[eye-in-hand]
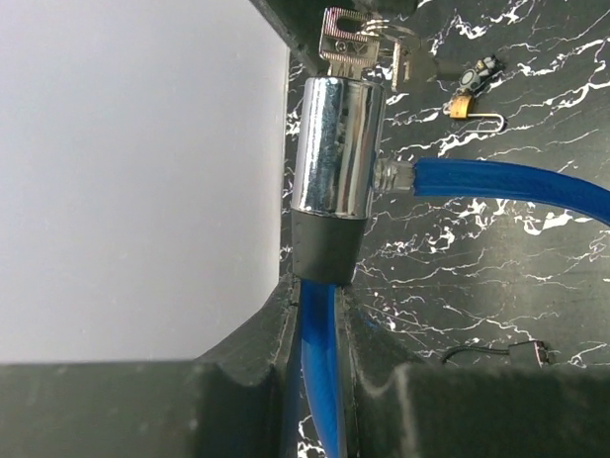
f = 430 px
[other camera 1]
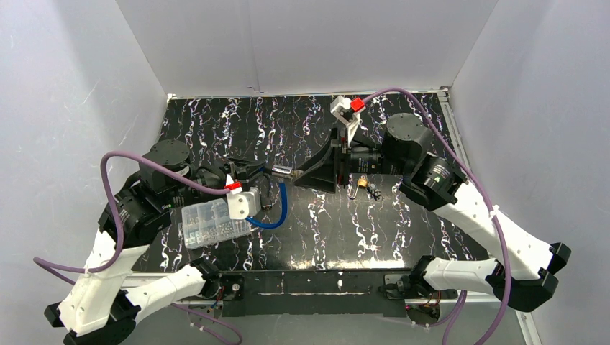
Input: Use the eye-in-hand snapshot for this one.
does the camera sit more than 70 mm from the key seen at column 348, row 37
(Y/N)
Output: Y
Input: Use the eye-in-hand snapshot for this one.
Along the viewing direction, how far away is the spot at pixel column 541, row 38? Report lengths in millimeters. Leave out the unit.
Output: 504
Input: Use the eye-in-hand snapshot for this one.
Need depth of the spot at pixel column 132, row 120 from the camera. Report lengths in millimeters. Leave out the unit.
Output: 740
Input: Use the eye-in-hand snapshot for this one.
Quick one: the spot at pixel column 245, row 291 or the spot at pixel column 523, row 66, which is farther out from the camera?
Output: spot at pixel column 245, row 291
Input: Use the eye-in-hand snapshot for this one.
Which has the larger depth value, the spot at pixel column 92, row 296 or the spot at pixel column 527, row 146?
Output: spot at pixel column 92, row 296
